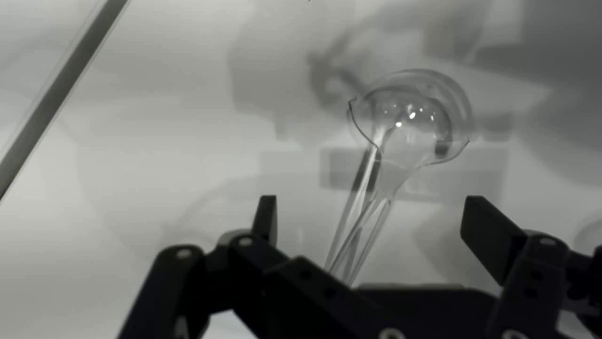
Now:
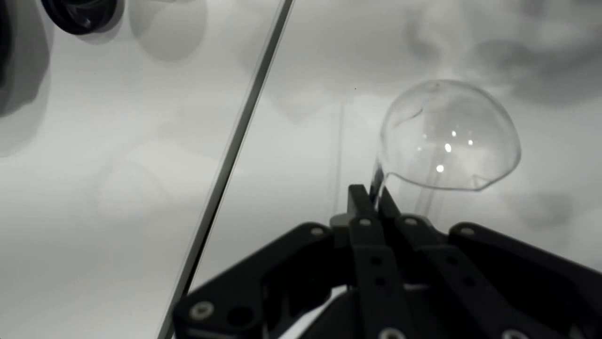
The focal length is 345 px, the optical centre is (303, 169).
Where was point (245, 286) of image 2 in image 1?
on the gripper
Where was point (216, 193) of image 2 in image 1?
[59, 92]
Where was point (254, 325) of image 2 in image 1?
on the gripper
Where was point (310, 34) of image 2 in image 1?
out of view
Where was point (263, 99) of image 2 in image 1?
out of view
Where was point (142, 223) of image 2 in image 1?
out of view
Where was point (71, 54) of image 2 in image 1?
out of view
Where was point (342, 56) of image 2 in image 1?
out of view
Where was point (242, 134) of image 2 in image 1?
[118, 14]
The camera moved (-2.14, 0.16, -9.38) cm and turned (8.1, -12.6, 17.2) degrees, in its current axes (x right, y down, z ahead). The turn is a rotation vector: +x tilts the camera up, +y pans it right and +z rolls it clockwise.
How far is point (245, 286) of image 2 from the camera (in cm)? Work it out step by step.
In image 1: it moves with the camera, so can't triangulate
Depth: about 9.4 cm
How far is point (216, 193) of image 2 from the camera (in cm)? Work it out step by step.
In image 1: (59, 92)
Lens distortion: small
Corrected for the turn = (59, 92) rotated by (-8.1, 12.6, -17.2) degrees = (156, 203)
Parallax in x = 156 - 216 = -60 px
Pixels from centre = 156 - 303 = -147 px
Depth = (focal length * move right - pixels from centre * move ahead) / parallax = (345 * (-2.14) - (-147) * (-9.38)) / (-60) = (-738.3 - 1378.86) / (-60) = -2117.16 / (-60) = 35.3 cm
